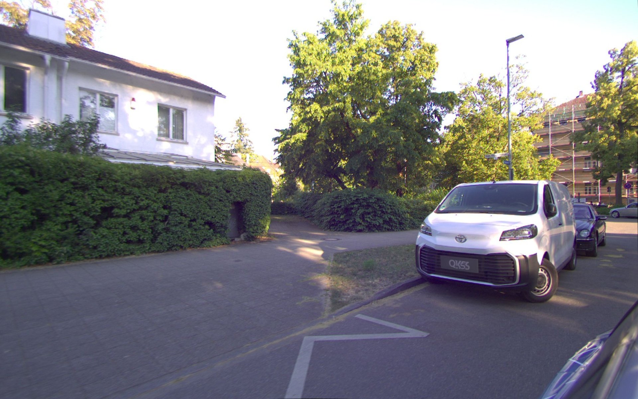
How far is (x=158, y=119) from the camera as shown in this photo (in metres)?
14.7

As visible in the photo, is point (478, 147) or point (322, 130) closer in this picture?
point (322, 130)

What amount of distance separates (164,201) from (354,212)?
28.7 ft

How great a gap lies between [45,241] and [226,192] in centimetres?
455

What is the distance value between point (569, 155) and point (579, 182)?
14.6ft

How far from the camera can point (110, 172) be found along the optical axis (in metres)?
7.91

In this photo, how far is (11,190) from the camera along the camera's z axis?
24.0 feet

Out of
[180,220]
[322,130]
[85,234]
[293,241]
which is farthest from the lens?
[322,130]

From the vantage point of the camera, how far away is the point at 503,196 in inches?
261

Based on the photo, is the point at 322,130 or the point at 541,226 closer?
the point at 541,226

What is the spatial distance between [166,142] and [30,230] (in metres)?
7.94

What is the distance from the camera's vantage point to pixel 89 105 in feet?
41.5

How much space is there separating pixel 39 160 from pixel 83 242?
6.34ft

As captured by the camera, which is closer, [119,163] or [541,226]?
[541,226]

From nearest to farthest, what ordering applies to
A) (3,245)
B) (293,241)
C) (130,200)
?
1. (3,245)
2. (130,200)
3. (293,241)

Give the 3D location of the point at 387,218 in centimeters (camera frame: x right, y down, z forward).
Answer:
(346, 102, 1558)

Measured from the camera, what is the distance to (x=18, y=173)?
264 inches

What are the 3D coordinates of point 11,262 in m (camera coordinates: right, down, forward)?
(-6.31, 1.33, 6.86)

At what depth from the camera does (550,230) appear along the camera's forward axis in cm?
504

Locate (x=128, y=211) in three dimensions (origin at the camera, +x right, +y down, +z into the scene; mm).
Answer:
(-5170, 424, 9162)

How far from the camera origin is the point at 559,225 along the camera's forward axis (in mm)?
5598

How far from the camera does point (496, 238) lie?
15.6 feet

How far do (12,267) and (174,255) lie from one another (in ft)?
10.2
